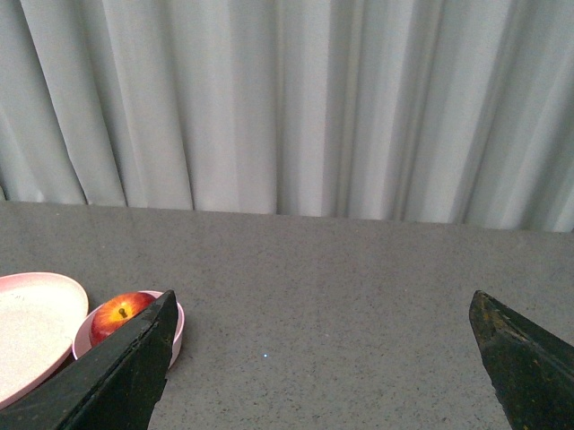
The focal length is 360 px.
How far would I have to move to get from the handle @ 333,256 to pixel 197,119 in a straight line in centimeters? I don't see a handle.
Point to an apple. 121,313
